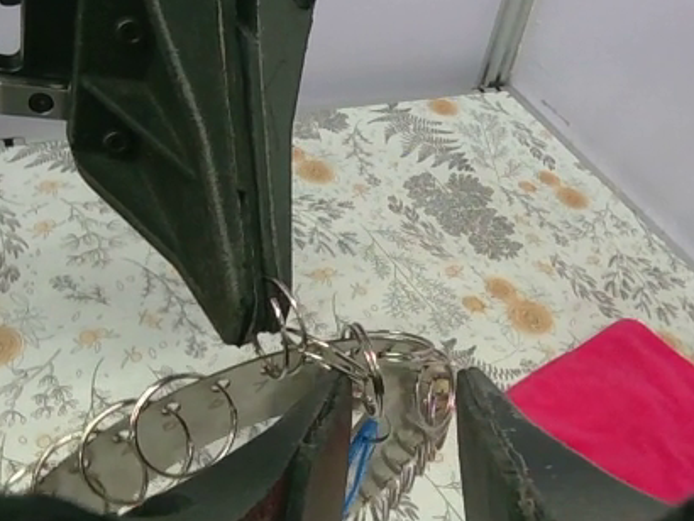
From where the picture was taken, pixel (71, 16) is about 18.0 cm away.
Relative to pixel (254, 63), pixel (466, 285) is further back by 48.3 cm.
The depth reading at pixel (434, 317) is 59.9 cm.
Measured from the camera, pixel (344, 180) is 72.7 cm away.
